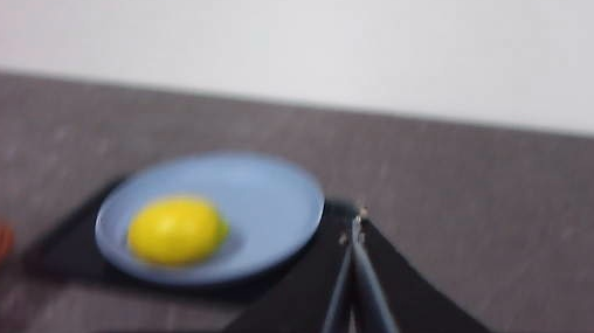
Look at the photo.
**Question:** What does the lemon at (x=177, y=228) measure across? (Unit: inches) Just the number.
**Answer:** 3.1

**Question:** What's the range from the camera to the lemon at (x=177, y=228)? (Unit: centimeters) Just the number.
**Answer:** 41.6

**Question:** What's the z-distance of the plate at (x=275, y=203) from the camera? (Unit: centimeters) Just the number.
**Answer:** 52.8

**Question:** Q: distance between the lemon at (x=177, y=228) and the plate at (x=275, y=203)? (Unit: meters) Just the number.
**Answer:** 0.127

